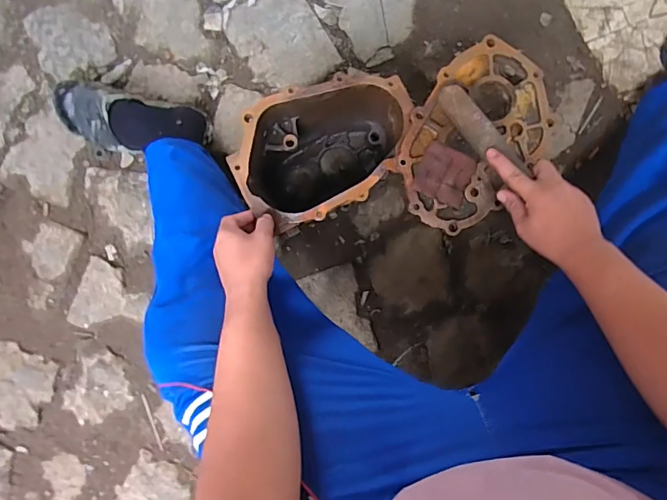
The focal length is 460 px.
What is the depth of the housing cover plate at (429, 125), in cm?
67.6
